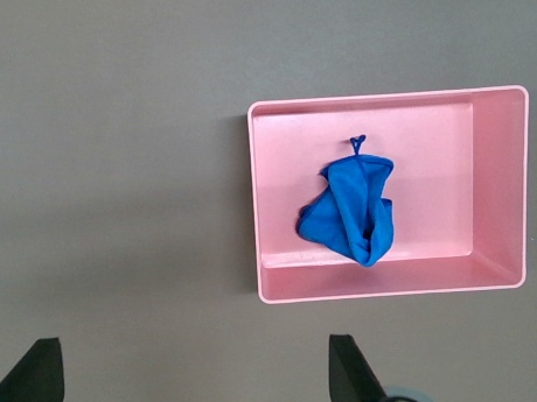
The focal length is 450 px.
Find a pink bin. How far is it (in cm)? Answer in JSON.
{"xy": [454, 143], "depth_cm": 61.1}
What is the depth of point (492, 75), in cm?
60.0
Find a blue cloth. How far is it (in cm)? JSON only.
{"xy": [348, 219], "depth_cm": 56.4}
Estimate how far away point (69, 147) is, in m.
0.62
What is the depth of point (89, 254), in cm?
64.0
